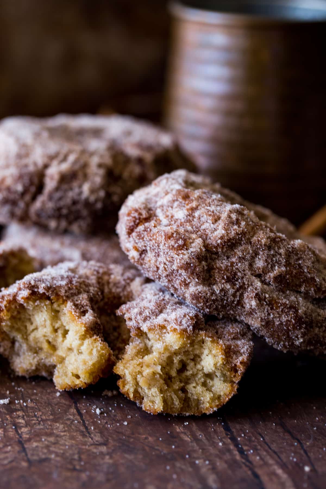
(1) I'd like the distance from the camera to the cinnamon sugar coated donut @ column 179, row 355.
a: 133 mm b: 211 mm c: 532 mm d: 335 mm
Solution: b
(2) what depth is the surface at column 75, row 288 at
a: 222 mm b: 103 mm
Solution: a
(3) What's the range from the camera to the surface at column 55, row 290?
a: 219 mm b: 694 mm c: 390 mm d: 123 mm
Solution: a
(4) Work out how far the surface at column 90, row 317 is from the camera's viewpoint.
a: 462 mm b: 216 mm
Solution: b
